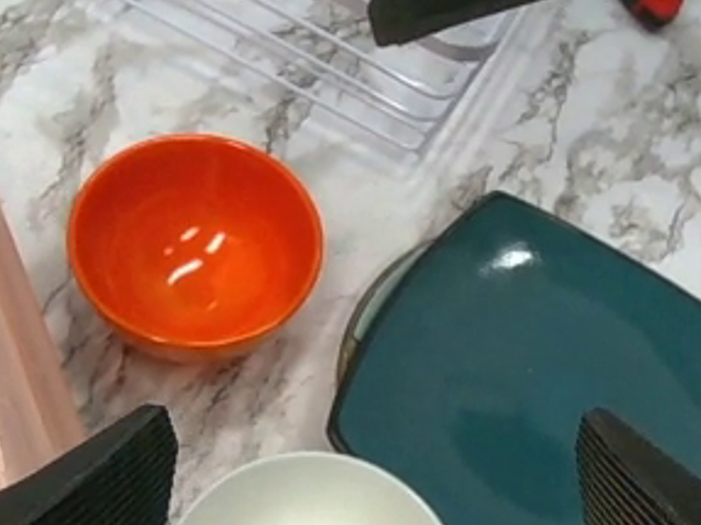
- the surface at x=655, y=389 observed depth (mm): 449
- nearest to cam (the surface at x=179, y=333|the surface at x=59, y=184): surface at x=179, y=333
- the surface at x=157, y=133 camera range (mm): 528
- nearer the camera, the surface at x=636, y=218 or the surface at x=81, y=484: surface at x=81, y=484
